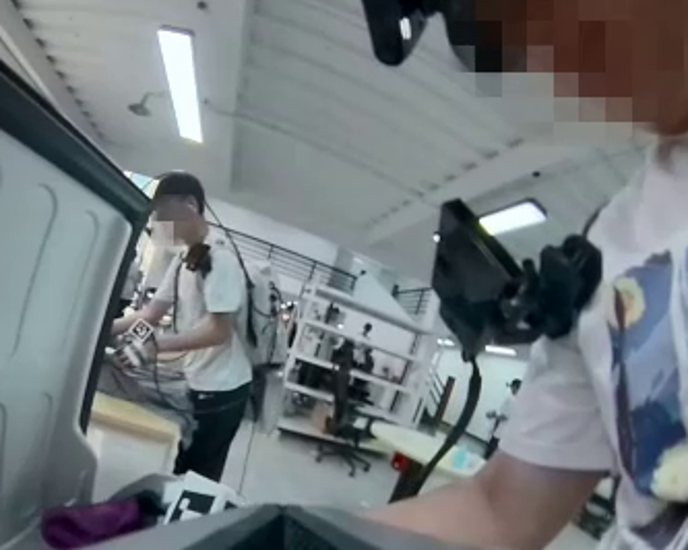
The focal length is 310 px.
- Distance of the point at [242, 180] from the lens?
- 3.544 metres.
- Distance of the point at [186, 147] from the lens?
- 3.051 metres.
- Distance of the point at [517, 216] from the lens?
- 2.213 metres.
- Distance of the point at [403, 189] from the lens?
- 3.018 metres.
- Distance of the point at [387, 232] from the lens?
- 3.625 metres.
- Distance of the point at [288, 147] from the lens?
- 2.821 metres.
